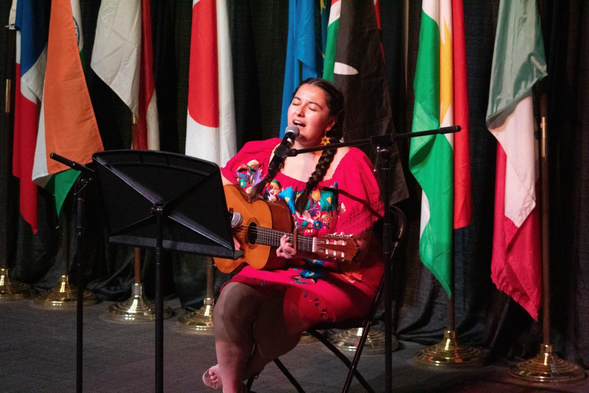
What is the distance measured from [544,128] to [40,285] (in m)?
5.19

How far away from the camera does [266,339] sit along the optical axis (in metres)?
4.84

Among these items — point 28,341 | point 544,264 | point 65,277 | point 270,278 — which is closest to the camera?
point 270,278

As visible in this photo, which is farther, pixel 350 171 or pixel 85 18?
pixel 85 18

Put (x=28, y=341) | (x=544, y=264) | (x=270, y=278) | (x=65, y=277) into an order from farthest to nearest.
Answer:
(x=65, y=277) → (x=28, y=341) → (x=544, y=264) → (x=270, y=278)

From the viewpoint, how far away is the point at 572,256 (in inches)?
273

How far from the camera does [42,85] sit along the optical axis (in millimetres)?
9727

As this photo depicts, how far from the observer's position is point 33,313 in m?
9.29

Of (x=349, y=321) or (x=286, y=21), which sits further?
(x=286, y=21)

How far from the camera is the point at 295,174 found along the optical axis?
5.42 meters

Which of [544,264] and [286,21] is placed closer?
[544,264]

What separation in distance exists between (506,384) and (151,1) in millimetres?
4413

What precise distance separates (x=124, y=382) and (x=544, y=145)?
7.26 feet

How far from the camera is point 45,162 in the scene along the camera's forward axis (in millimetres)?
9102

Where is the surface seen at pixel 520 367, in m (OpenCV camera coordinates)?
(1.07, 0.81, 6.71)

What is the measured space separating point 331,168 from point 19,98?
5061 mm

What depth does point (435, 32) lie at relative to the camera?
22.7ft

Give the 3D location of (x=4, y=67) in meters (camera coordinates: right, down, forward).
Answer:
(-2.19, -0.98, 10.69)

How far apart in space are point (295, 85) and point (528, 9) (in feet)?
5.78

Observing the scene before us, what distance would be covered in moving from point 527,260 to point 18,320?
146 inches

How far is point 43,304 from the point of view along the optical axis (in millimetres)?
9648

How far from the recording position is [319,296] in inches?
191

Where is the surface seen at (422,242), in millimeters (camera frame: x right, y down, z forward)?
(641, 232, 7059)
